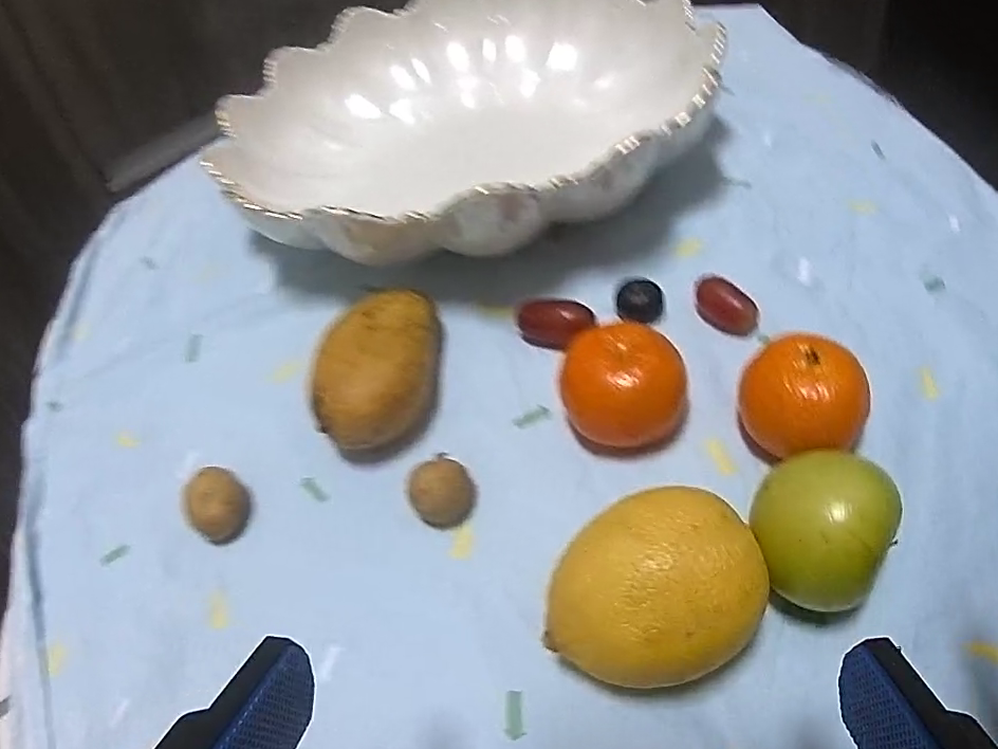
If this shot were printed on clear film and looked at from the front, would the apple appear on the right or left of the lemon? right
Which side of the lemon, right or left as the camera sees it, would you poke so that it slides farther from the apple? right
